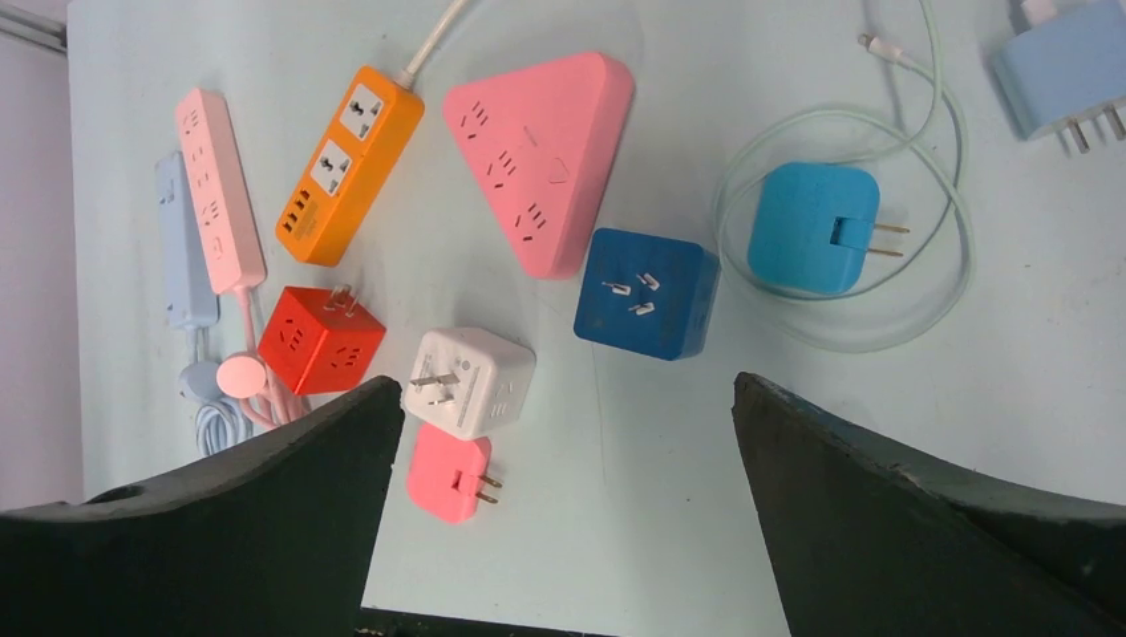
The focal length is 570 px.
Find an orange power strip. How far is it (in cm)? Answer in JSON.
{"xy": [377, 118], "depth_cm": 42.0}
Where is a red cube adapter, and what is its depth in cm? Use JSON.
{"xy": [321, 337], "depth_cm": 40.0}
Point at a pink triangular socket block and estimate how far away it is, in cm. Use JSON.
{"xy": [537, 118], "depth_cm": 34.4}
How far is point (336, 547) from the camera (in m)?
0.108
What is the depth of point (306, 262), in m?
0.457
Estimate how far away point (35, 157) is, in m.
0.732
